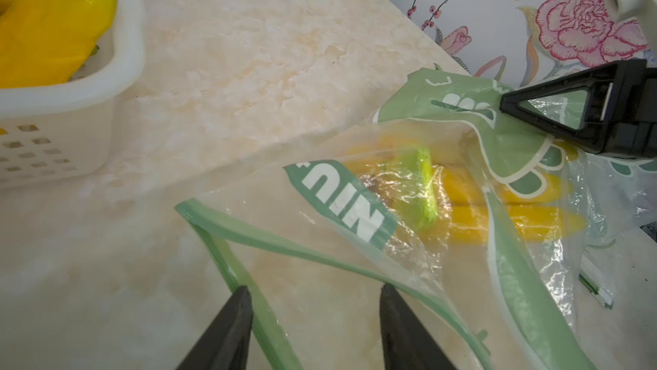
### If the gripper slid straight sideways into the yellow banana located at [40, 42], which side of the yellow banana, as the camera sees it, would take the hit, right or left?
A: right
B: left
A

### If a hand at the photo's centre reaches for the yellow banana, does it go left or right?
A: left
B: right
A

### Hit the white basket located at [35, 134] sideways toward the farthest side edge of the frame. Which way is that, left or right?
A: right
B: left
A

